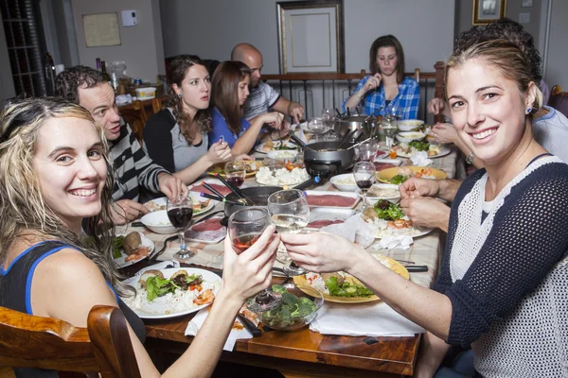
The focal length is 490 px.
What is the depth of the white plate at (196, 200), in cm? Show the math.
Endpoints: (149, 200), (213, 206)
True span ≈ 28.4 cm
Apparent span = √((213 − 149)² + (206 − 200)²) = 64 px
Distance = focal length × true span ÷ apparent span = 490 × 28.4 ÷ 64 = 217.4 cm
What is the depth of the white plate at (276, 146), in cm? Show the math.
Endpoints: (254, 149), (297, 145)
True span ≈ 28.9 cm
Apparent span = √((297 − 254)² + (149 − 145)²) = 43 px
Distance = focal length × true span ÷ apparent span = 490 × 28.9 ÷ 43 = 329.3 cm
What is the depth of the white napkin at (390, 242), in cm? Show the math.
Endpoints: (374, 243), (413, 242)
True span ≈ 12.8 cm
Apparent span = √((413 − 374)² + (243 − 242)²) = 39 px
Distance = focal length × true span ÷ apparent span = 490 × 12.8 ÷ 39 = 160.8 cm
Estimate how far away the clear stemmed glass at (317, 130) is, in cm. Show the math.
Endpoints: (316, 117), (316, 141)
True span ≈ 16.4 cm
Apparent span = 141 − 117 = 24 px
Distance = focal length × true span ÷ apparent span = 490 × 16.4 ÷ 24 = 334.8 cm
